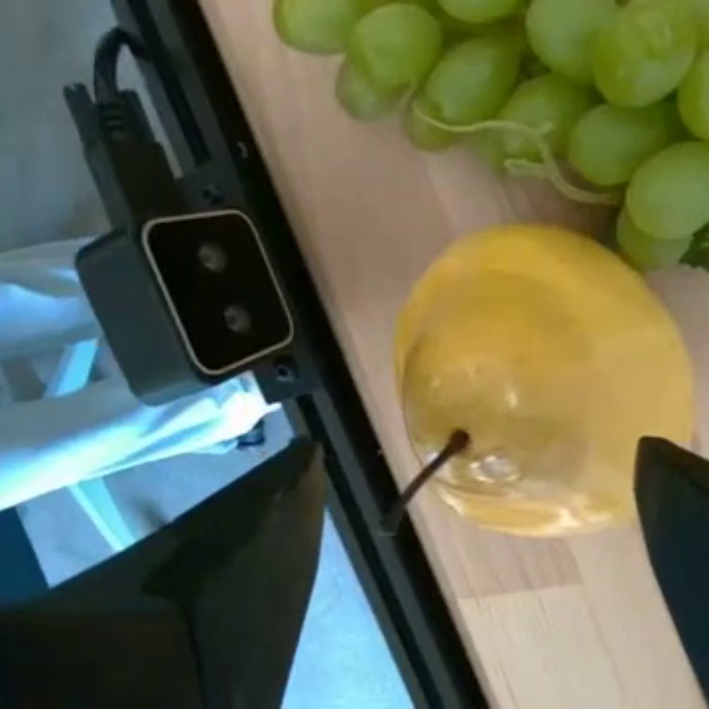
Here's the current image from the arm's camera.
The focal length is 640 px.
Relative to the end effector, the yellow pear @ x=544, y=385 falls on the right.
